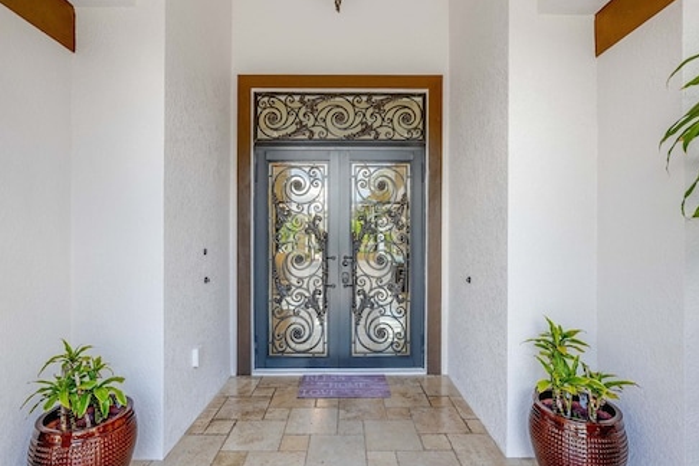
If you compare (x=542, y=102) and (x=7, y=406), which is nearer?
(x=7, y=406)

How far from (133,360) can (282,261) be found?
1748 mm

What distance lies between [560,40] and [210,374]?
11.2ft

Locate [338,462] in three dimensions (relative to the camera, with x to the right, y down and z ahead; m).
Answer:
(-0.07, 1.36, 2.45)

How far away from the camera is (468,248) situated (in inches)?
131

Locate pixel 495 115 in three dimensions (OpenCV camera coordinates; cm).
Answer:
(95, -77, 273)

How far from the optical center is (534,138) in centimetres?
254

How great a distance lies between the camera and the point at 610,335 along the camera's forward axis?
8.09ft

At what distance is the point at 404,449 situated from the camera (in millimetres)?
2602

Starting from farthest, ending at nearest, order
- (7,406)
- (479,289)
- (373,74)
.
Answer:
(373,74)
(479,289)
(7,406)

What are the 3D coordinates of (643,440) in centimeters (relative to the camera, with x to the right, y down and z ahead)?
(154, 109, 219)

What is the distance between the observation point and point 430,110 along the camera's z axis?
12.9ft

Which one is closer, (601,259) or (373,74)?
(601,259)

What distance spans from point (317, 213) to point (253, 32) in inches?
71.3

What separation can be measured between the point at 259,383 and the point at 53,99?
266 cm

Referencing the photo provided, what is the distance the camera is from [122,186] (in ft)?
8.10

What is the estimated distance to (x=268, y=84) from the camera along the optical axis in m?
3.89

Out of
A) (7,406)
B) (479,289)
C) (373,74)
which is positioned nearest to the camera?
(7,406)

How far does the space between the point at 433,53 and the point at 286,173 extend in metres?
1.80

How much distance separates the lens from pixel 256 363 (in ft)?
13.0

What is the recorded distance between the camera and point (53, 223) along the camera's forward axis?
2374mm

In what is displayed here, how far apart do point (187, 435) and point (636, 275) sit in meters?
2.91

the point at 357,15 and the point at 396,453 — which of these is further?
the point at 357,15
